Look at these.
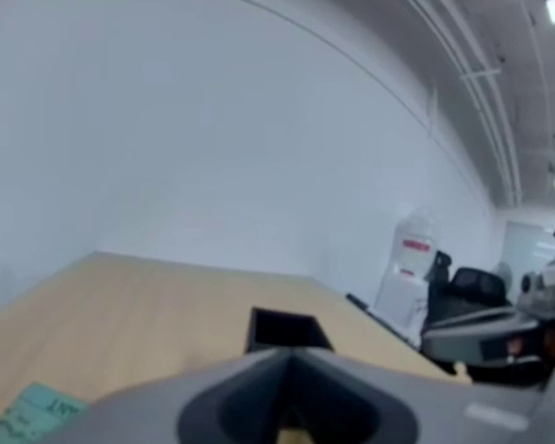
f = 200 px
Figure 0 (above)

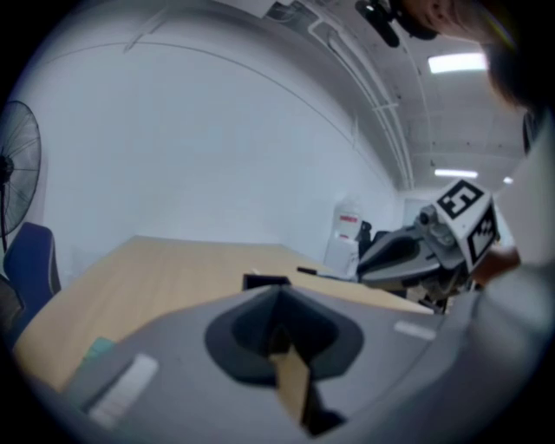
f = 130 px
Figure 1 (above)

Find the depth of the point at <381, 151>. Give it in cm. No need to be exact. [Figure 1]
205 cm
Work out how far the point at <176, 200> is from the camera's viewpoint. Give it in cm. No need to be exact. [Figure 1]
63 cm
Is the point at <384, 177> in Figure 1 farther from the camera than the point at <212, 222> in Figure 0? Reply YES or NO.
YES
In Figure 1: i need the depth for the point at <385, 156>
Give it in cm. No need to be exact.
221 cm
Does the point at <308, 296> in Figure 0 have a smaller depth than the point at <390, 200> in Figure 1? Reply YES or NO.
YES
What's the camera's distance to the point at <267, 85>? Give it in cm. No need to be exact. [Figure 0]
86 cm
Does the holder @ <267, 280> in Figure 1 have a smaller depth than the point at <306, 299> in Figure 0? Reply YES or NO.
YES
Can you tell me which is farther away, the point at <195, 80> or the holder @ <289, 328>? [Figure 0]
The point at <195, 80>
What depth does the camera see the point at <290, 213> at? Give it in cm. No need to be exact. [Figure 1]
107 cm
